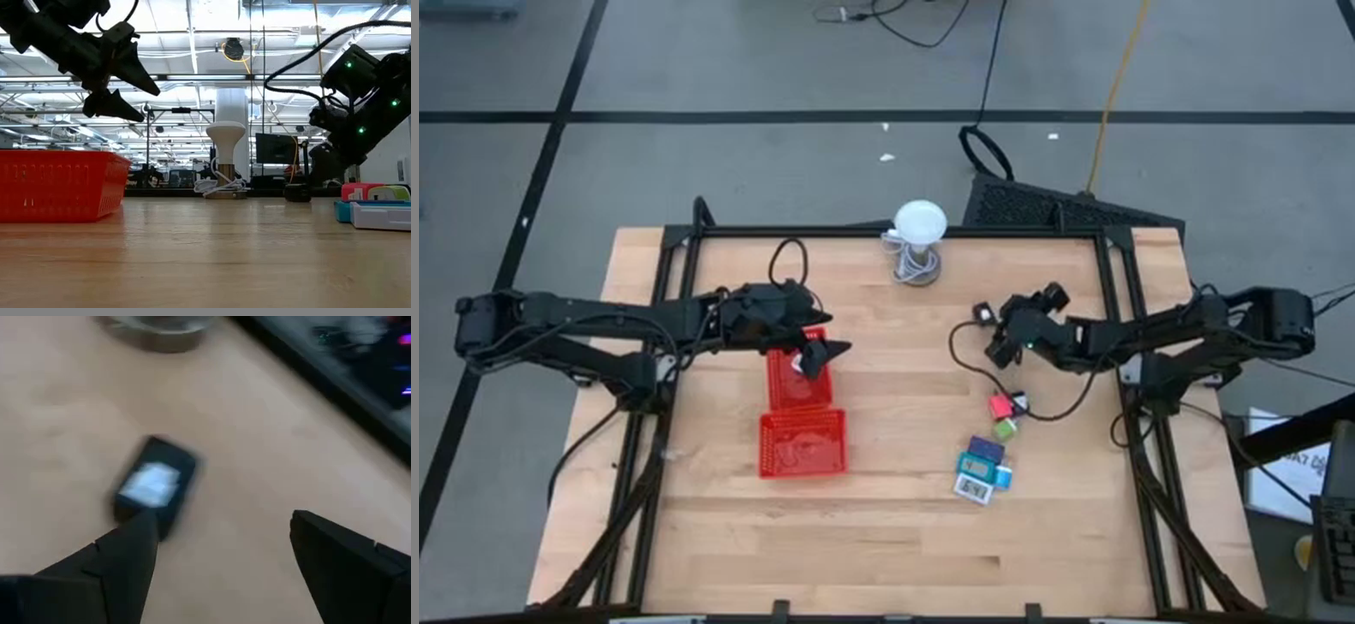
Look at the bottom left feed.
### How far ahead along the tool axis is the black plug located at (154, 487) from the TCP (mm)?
19 mm

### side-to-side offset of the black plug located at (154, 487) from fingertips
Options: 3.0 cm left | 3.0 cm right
3.0 cm left

